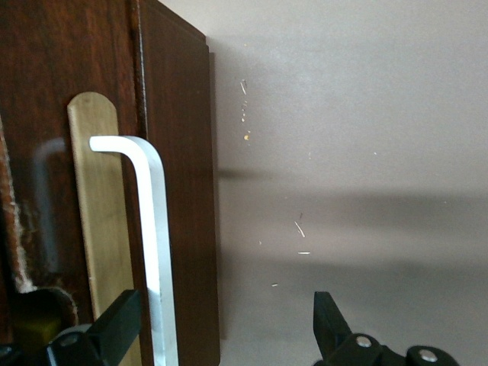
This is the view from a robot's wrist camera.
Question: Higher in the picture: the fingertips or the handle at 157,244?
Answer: The handle at 157,244.

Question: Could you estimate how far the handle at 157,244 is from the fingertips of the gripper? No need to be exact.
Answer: 2 in.

